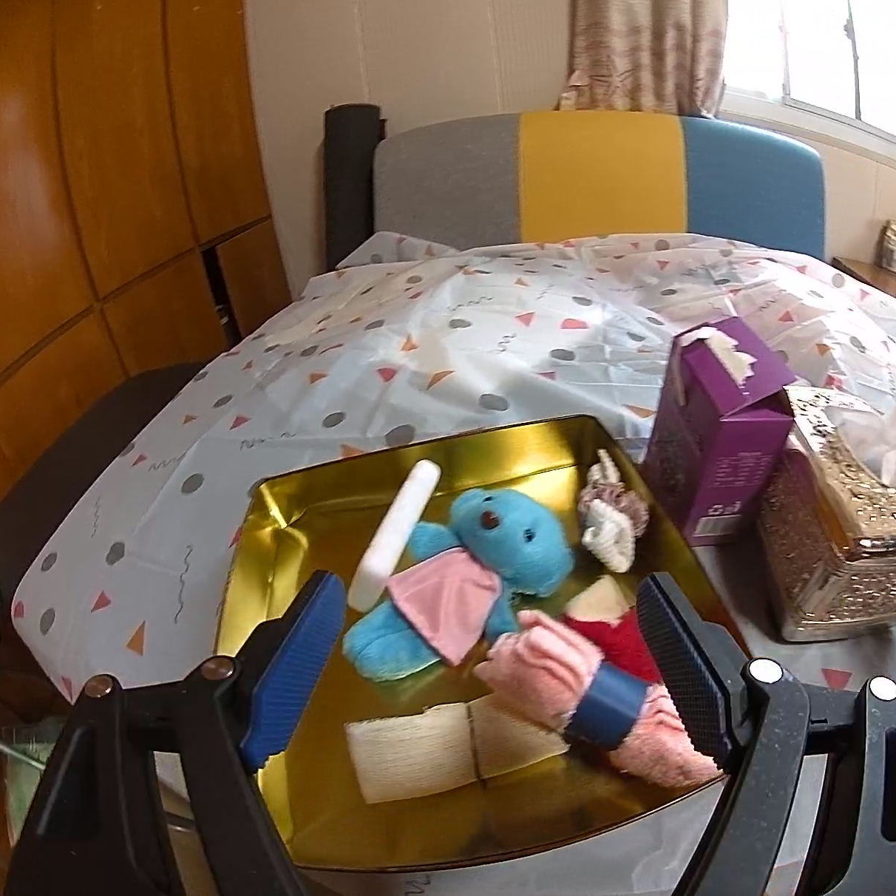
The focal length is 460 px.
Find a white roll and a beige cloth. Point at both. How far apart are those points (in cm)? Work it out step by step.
White roll: pixel (398, 533), depth ≈ 25.9 cm
Beige cloth: pixel (433, 749), depth ≈ 18.7 cm
Offset in the image plane ≈ 10.1 cm
Depth offset = 25.9 - 18.7 = 7.2 cm
Straight-line distance = √(offset in the image plane² + depth offset²) = √(10.1² + 7.2²) = 12.4 cm
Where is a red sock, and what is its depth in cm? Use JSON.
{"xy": [611, 636], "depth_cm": 21.6}
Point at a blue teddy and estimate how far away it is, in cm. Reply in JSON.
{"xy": [501, 533], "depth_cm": 24.4}
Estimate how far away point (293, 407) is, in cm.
49.9
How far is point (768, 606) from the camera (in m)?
0.256
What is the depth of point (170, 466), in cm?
44.8
